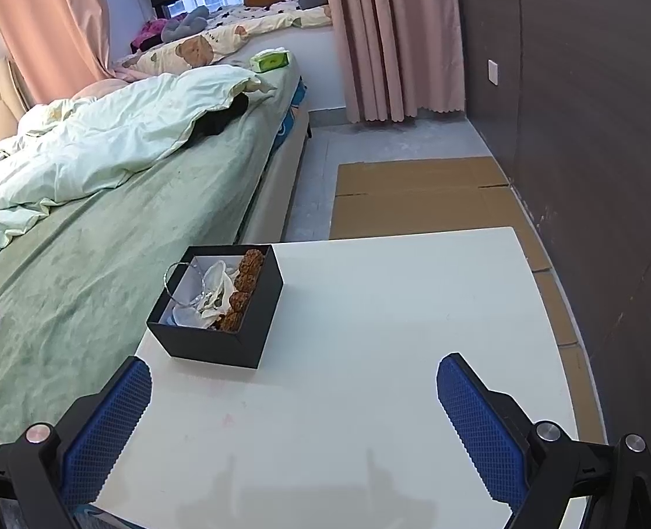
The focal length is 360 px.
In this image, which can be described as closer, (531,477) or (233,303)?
(531,477)

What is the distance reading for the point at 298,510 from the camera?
231mm

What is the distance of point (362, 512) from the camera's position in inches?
8.82

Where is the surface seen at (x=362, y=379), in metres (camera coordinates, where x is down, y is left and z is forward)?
(0.104, -0.034, 0.313)

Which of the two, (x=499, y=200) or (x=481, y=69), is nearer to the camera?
(x=499, y=200)

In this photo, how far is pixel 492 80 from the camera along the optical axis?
1.209 m

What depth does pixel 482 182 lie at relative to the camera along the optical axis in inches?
49.92

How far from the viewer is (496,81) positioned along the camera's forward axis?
1.170 m

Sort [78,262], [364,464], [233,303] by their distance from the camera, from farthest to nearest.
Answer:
[78,262] → [233,303] → [364,464]

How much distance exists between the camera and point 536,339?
29.9cm

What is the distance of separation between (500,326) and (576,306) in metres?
0.670

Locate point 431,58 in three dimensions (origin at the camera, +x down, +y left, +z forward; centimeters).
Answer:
(-96.6, -52.4, 144.6)

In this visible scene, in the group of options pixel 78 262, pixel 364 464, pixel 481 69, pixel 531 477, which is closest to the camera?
pixel 531 477

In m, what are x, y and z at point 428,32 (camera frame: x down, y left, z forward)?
(-1.062, -0.504, 1.361)

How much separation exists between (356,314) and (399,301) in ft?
0.157

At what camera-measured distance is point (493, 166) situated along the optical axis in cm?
133.6

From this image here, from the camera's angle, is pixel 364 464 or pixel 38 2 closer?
pixel 364 464

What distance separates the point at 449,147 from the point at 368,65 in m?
0.536

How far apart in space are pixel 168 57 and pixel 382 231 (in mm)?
1533

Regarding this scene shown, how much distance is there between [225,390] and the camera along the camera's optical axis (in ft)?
1.060

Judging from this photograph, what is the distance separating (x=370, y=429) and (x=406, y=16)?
1653mm

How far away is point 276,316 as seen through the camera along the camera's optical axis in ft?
1.257

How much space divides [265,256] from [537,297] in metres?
0.292
